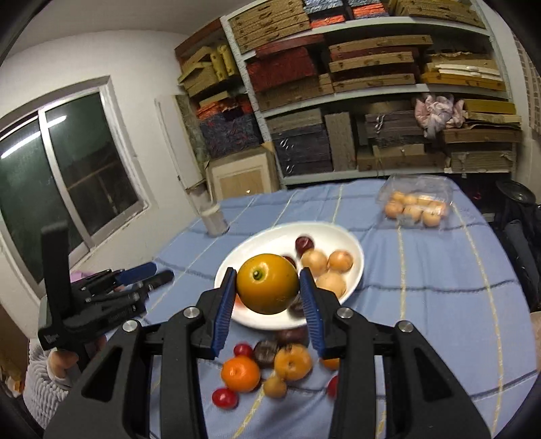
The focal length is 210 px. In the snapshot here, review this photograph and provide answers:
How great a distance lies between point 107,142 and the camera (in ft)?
3.575

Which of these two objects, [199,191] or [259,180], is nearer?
[259,180]

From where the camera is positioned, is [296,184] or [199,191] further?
[199,191]

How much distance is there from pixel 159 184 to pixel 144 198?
159 millimetres

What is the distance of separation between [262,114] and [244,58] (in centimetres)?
45.6

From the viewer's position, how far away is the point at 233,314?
0.908ft

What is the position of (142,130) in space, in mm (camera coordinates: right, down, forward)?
(-933, -688, 1241)

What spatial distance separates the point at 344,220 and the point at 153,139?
1.493 m

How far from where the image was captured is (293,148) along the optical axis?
1.382 meters

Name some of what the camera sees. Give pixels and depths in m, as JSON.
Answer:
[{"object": "jar", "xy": [214, 220], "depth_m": 0.568}, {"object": "white bowl", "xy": [352, 243], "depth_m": 0.337}, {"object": "yellow-orange fruit", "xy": [267, 283], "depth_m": 0.105}]

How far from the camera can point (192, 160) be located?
1.633 meters

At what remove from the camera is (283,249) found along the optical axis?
0.428m

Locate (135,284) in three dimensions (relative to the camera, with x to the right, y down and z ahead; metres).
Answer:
(-0.137, 0.065, 0.177)

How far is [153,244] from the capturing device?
4.499 ft

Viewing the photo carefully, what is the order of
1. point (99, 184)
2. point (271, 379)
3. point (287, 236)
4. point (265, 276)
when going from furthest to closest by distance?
point (99, 184) > point (287, 236) > point (271, 379) > point (265, 276)

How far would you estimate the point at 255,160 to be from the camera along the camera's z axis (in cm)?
143.8

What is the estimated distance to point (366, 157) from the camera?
1194 millimetres

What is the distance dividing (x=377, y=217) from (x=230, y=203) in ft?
1.793
